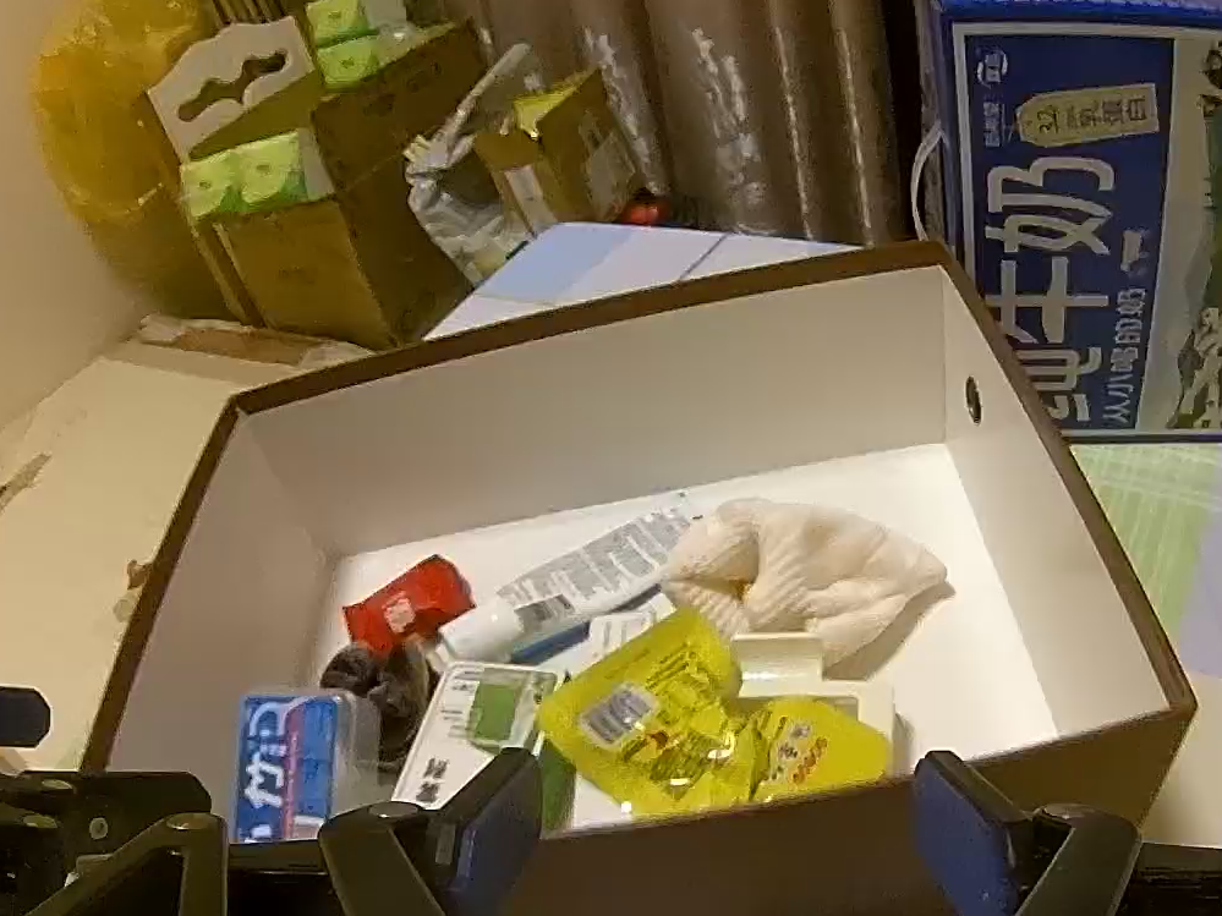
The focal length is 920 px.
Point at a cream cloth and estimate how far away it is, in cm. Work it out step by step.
Pixel: (810, 572)
Edge pixels: (685, 532), (904, 616)
Apparent size = √((904 − 685)² + (616 − 532)²) = 235 px
Real size ≈ 9.5 cm
Distance = focal length × real size ÷ apparent size = 920 × 9.5 ÷ 235 = 37.2 cm
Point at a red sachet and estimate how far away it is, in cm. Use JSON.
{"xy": [400, 607], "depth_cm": 40.3}
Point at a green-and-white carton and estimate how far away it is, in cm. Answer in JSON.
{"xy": [473, 725], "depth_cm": 34.4}
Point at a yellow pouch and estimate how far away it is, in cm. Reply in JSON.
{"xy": [694, 725], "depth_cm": 31.0}
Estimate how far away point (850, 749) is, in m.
0.309
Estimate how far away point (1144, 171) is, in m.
0.327
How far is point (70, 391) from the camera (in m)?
1.349
